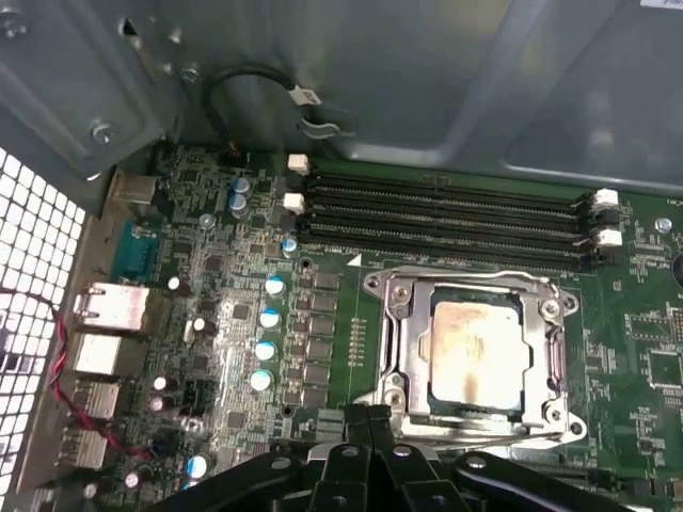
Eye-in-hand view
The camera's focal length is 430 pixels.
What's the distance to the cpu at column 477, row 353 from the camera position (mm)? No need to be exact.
184 mm
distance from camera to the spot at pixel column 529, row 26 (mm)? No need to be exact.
133 mm
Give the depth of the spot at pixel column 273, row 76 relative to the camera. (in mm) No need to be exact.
162 mm
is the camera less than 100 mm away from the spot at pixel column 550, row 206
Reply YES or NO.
NO
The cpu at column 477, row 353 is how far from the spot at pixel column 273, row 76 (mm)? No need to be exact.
142 mm
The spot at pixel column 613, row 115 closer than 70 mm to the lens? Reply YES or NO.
NO
